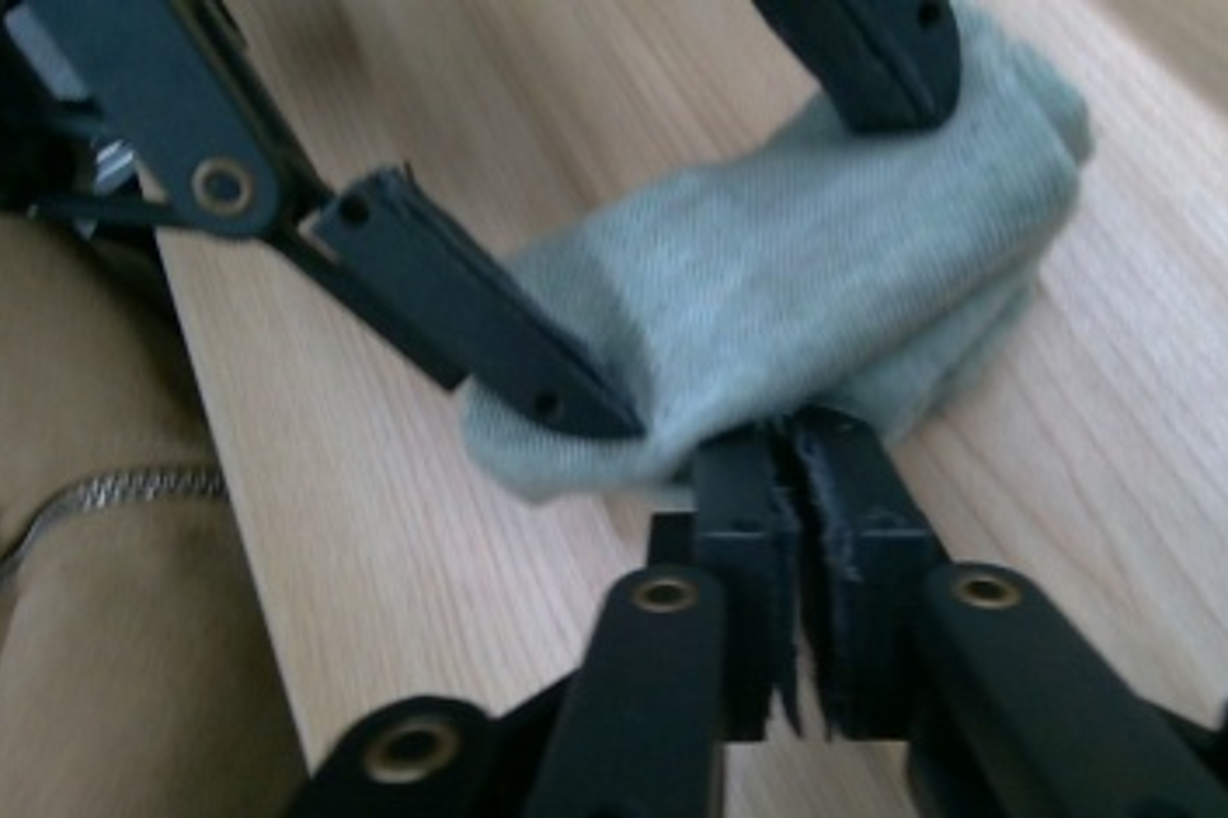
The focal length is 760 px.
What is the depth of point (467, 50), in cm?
15.5
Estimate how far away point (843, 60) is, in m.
0.085
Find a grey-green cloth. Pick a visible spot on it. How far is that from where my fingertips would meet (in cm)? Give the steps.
Where the fingertips would meet: pixel (771, 461), depth ≈ 11.2 cm
Grey-green cloth: pixel (808, 273), depth ≈ 7.9 cm
Ahead = object depth - fingertip depth = 7.9 - 11.2 = -3.3 cm
Right of the fingertips ≈ 0.1 cm
Down from the fingertips ≈ -2.1 cm
Total distance = sqrt(ahead^2 + right^2 + down^2) = sqrt((-3.3)^2 + 0.1^2 + (-2.1)^2) = 3.9 cm
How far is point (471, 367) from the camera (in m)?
0.081
